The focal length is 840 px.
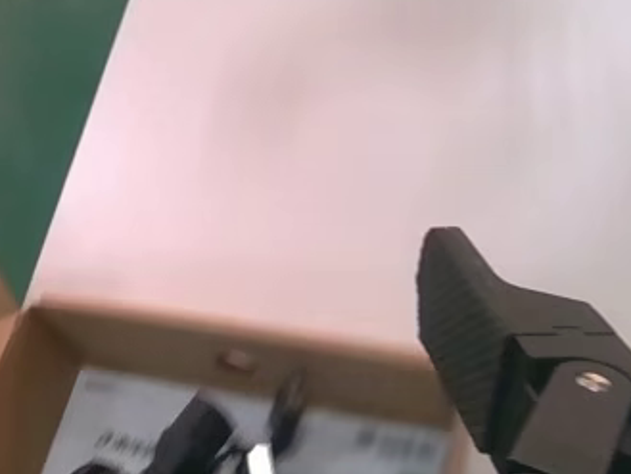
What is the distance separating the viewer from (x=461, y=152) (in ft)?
1.395

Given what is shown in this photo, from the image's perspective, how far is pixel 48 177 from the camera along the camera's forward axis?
149.8cm

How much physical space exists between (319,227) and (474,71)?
0.117 meters

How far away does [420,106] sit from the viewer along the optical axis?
44.5 centimetres

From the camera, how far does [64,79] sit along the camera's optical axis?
1.640m

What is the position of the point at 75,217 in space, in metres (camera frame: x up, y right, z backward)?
(0.010, -0.132, -0.446)

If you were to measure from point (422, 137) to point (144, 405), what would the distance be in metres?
0.190

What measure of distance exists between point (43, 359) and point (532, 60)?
284 millimetres

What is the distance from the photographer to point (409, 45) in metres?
0.469

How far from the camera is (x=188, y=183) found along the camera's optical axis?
1.454 ft

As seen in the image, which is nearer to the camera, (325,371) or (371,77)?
(325,371)

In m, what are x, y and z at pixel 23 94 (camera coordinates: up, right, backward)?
(0.294, -0.600, -1.645)

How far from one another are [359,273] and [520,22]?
167 mm

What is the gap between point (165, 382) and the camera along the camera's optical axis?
380mm

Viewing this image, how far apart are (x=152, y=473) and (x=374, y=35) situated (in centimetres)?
27.0

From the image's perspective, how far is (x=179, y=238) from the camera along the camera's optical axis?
0.424 metres

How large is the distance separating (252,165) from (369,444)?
162 millimetres

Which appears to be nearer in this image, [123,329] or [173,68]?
[123,329]

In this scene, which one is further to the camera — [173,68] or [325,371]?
[173,68]

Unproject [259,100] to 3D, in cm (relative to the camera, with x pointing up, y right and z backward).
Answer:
(7.6, -3.2, -46.8)

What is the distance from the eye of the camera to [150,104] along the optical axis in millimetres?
481
